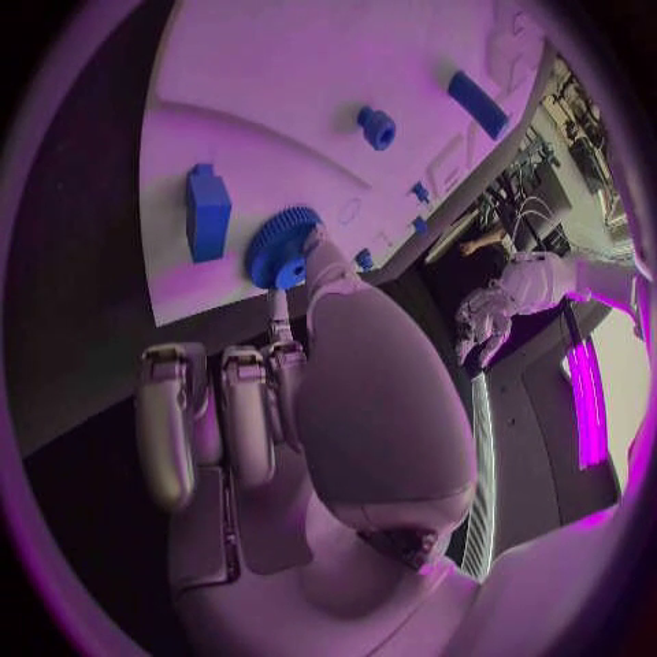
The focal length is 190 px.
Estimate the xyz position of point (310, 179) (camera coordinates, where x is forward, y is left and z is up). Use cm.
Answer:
(9.4, 0.8, 6.9)

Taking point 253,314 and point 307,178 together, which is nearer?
point 307,178

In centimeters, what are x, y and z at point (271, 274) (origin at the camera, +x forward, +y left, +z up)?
(11.7, 3.4, 2.9)

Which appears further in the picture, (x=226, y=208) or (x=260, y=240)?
(x=260, y=240)

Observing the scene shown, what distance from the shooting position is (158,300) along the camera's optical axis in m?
0.085

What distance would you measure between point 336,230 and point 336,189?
44mm

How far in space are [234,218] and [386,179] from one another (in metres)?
0.125

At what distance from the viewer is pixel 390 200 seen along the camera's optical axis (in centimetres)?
16.8

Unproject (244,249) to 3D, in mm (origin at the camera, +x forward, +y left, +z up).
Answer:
(107, 50, 40)

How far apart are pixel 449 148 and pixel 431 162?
24mm

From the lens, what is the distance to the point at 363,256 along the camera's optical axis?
23.0cm

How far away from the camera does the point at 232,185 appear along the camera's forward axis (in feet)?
0.227

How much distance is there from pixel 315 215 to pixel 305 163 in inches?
1.25

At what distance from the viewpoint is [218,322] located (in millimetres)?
162

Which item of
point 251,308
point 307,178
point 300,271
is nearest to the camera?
point 307,178

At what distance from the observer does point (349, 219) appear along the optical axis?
0.509ft

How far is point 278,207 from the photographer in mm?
97

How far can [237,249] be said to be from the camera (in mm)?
103

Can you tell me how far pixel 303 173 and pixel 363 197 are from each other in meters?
0.071

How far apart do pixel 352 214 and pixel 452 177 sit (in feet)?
0.564

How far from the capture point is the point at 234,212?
8.1 centimetres

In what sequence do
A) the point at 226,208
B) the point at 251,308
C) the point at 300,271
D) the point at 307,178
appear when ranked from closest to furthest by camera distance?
the point at 226,208 < the point at 307,178 < the point at 300,271 < the point at 251,308

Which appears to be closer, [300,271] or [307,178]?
[307,178]
